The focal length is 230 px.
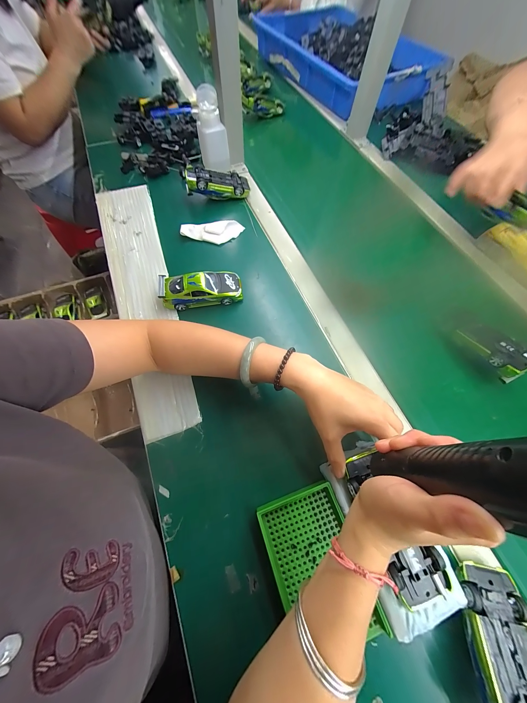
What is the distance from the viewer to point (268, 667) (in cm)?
18.1

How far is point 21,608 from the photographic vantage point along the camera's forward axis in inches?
5.63

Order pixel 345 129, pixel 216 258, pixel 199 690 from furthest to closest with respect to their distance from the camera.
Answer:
pixel 345 129
pixel 216 258
pixel 199 690

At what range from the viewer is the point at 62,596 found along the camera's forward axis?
15.6 centimetres

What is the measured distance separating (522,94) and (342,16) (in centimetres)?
74.6

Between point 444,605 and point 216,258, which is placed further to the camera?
point 216,258

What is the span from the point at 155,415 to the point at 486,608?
16.23 inches

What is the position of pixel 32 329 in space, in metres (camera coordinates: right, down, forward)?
(-0.200, -0.019, 0.201)

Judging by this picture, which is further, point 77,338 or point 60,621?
point 77,338

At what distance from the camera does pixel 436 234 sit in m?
0.642

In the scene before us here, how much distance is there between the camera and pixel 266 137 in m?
0.675

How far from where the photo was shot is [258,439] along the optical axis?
316 mm

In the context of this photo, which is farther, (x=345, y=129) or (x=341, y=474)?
(x=345, y=129)

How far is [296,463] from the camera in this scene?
11.80 inches

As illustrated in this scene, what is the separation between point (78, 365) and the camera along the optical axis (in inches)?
8.60

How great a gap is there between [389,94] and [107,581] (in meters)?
1.066

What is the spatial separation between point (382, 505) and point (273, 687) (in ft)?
0.520

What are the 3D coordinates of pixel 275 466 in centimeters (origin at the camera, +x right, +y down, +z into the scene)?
(1.5, 14.8, 29.9)

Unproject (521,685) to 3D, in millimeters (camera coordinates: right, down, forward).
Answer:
(219, 283, 197)

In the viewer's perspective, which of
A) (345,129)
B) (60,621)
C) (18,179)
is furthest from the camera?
(18,179)

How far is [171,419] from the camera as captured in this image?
0.319 metres

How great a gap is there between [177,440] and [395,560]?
27.0 cm

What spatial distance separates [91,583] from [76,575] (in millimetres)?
12
